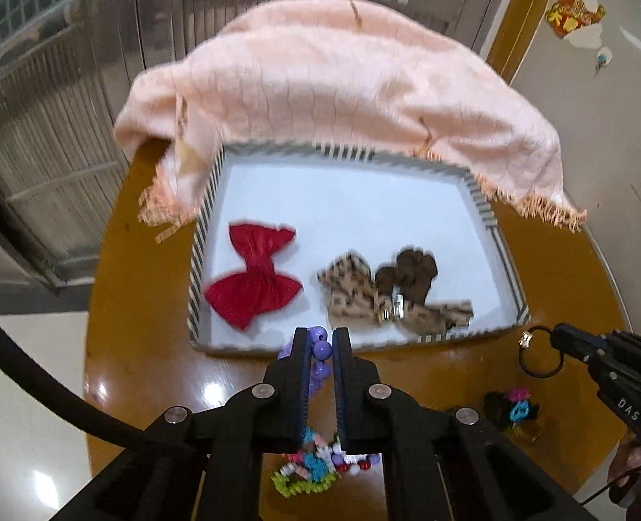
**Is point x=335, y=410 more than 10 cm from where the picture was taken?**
yes

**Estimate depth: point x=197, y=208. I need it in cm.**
28.6 cm

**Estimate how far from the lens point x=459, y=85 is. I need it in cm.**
33.9 cm

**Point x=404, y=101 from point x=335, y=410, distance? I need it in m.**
0.402 m

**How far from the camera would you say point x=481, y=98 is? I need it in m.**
0.334 m

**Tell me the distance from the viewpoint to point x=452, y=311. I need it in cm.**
22.2 cm

